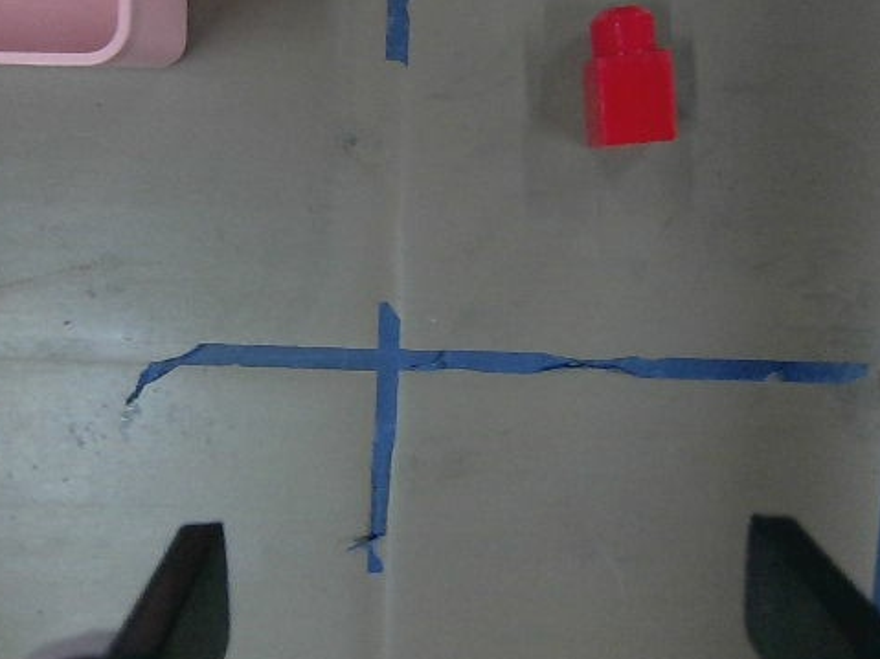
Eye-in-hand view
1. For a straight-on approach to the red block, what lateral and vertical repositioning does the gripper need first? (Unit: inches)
2.8 inches to the right and 4.0 inches up
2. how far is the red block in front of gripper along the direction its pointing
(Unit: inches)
7.8 inches
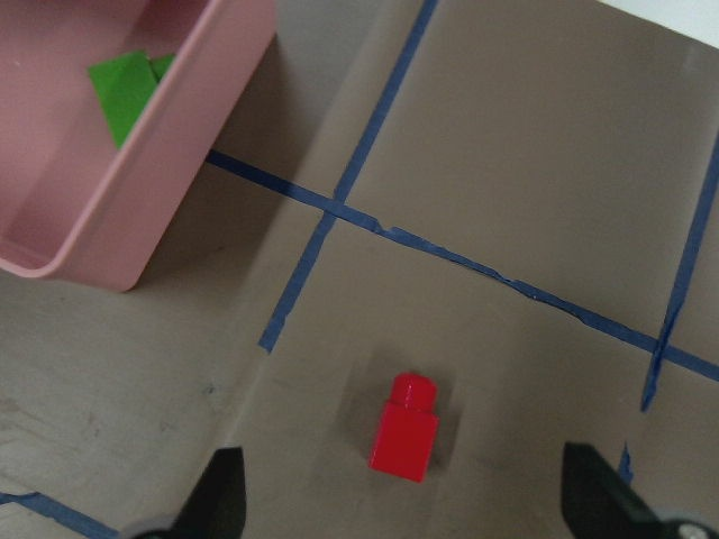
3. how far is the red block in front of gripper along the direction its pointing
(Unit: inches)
5.0 inches
